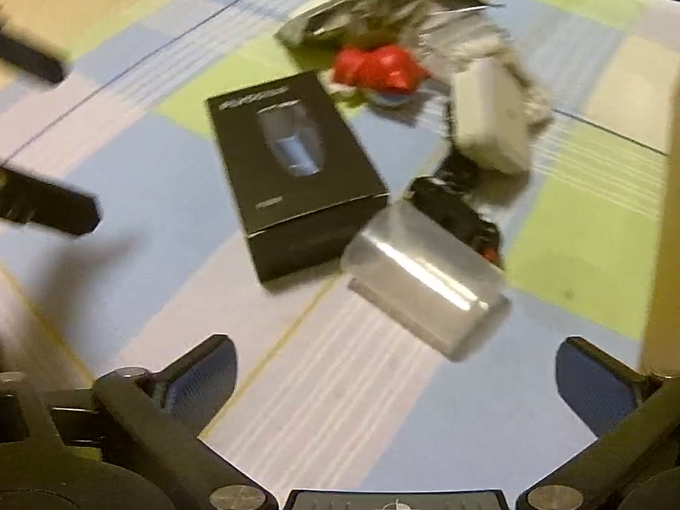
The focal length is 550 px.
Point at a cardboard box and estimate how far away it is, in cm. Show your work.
Pixel: (306, 187)
Edges: (231, 191), (364, 151)
Span in the image = √((364 - 231)² + (191 - 151)²) = 139 px
Real span ≈ 7.7 cm
Depth = focal length · real span / span in the image = 550 · 7.7 / 139 = 30.5 cm
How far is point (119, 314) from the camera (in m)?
0.28
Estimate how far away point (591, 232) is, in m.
0.33
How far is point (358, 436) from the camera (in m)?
0.24
